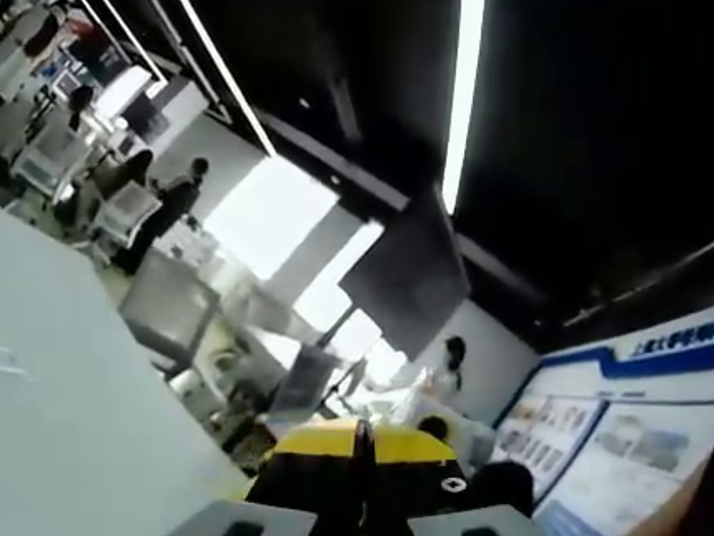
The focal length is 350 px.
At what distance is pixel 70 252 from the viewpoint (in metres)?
0.884

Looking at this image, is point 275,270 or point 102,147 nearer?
point 102,147

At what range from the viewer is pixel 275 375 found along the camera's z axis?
2.079 m

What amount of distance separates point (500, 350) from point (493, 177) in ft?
7.822

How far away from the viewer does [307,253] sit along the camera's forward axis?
16.536 ft

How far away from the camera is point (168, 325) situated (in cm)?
134.0

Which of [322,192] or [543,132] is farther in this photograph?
[322,192]

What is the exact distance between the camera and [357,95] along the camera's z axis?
3.230 metres

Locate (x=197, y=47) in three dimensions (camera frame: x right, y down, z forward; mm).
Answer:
(-2503, -3370, 4252)

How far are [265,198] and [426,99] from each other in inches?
135.08

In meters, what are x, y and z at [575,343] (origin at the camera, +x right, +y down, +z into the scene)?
(2.315, 0.831, 3.188)

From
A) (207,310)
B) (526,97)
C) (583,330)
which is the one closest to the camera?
(207,310)

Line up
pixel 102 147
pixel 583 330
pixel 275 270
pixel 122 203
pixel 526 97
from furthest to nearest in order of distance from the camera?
pixel 275 270 → pixel 583 330 → pixel 102 147 → pixel 122 203 → pixel 526 97

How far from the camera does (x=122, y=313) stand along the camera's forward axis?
1147mm

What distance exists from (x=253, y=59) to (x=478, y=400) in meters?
5.081

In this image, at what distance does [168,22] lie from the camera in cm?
367.3

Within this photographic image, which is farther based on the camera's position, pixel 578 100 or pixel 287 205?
pixel 287 205

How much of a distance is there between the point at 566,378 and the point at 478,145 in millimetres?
2288

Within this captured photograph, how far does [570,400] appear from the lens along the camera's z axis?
2.403 meters

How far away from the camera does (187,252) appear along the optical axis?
4.097 meters

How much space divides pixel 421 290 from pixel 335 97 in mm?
2971

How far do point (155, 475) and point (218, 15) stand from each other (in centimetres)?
458.6

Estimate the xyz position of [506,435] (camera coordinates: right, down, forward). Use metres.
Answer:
(1.518, 1.730, 3.095)
